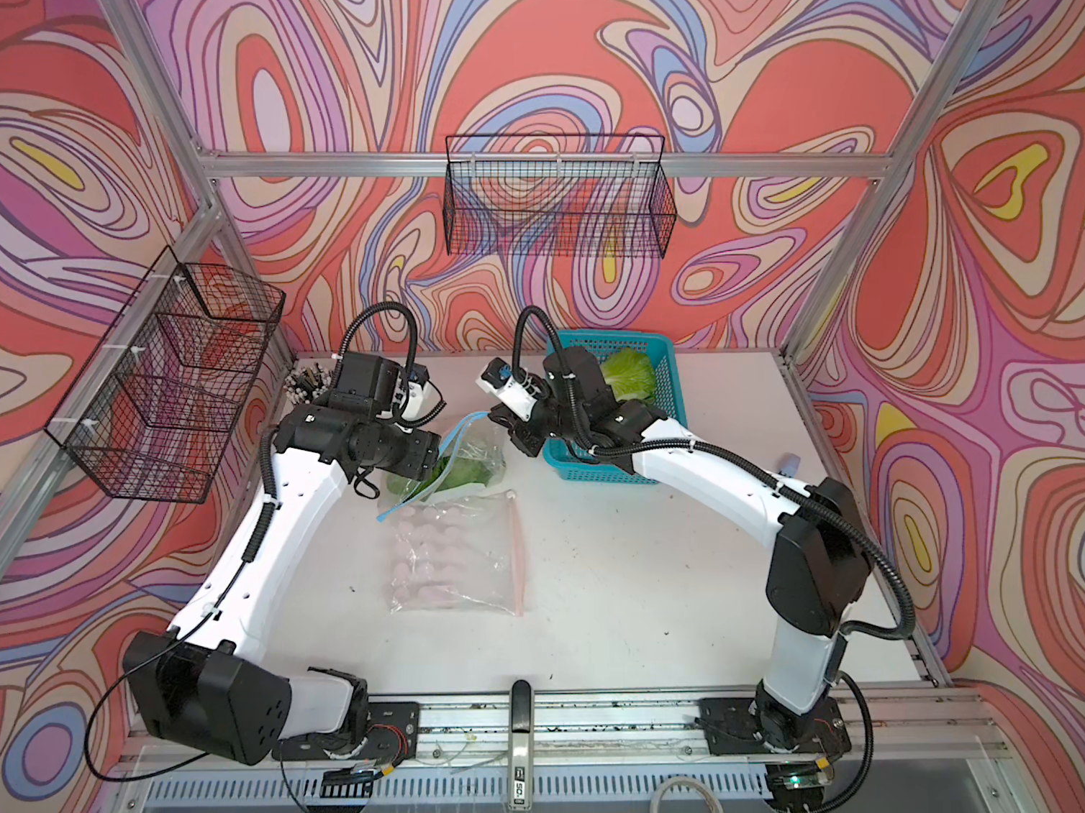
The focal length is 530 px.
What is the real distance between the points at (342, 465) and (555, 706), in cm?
52.4
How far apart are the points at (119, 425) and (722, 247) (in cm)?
107.1
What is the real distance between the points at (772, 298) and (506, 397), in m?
0.75
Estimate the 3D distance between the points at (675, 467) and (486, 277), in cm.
68.2
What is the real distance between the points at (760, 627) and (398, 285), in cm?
93.0
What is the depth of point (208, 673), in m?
0.38
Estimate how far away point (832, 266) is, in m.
1.08
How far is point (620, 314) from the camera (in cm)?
119.1
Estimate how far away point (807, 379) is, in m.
1.22
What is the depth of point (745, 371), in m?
1.24
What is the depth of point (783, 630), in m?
0.57
